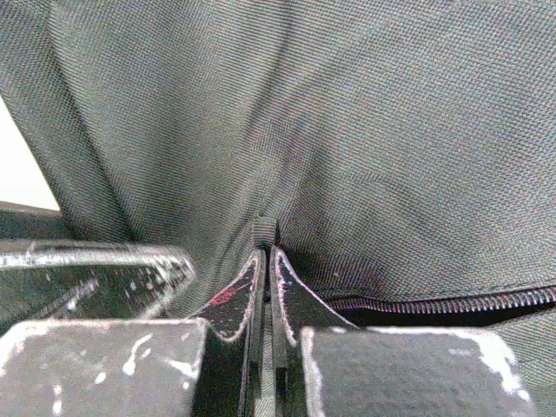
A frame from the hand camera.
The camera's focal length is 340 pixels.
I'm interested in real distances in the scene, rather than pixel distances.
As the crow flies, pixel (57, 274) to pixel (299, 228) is 9.5 centimeters.
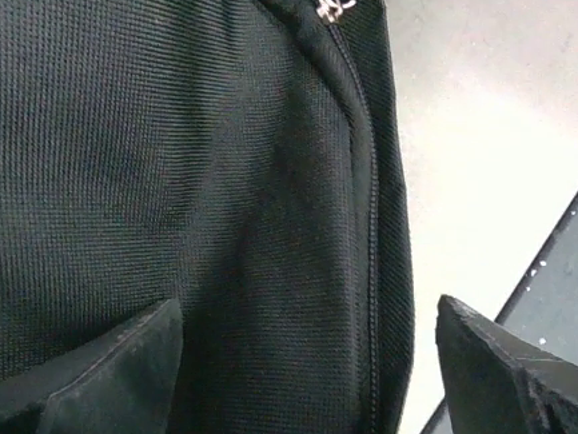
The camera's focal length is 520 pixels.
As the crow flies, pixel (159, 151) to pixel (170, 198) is 1.3 centimeters.
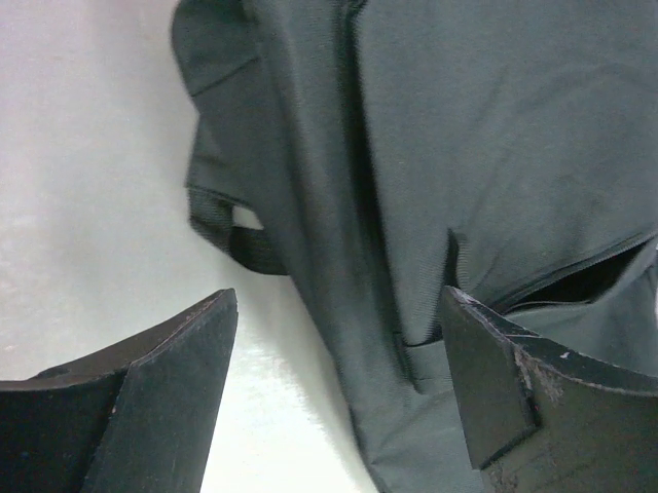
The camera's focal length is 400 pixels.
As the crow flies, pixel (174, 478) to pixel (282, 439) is 16.0 centimeters.
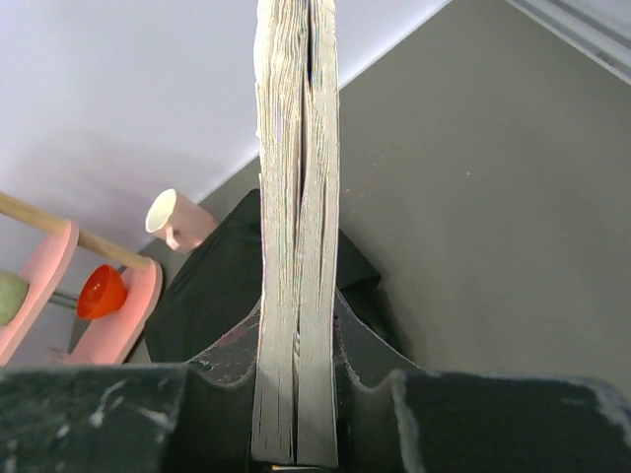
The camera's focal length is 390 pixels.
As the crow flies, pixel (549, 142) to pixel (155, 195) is 73.4 centimeters.
